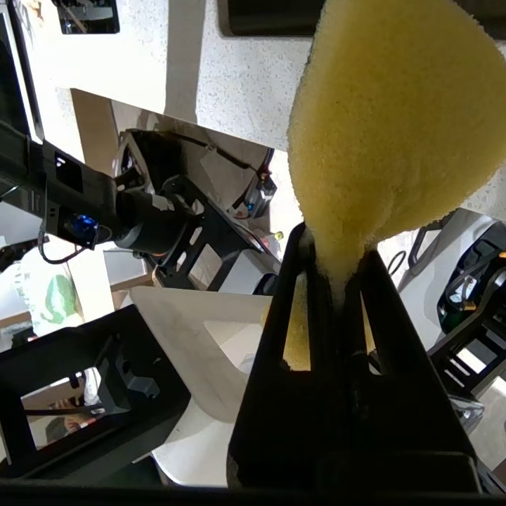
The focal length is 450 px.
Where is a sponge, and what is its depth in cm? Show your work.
Location: (396, 120)
Opposite edges: (293, 186), (482, 28)
Apparent span = √((482 - 293)² + (186 - 28)²) = 246 px
Real span ≈ 5.2 cm
Distance = focal length · real span / apparent span = 450 · 5.2 / 246 = 9.5 cm
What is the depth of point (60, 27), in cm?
90.6
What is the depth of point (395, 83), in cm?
9.4
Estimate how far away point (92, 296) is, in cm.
140.8
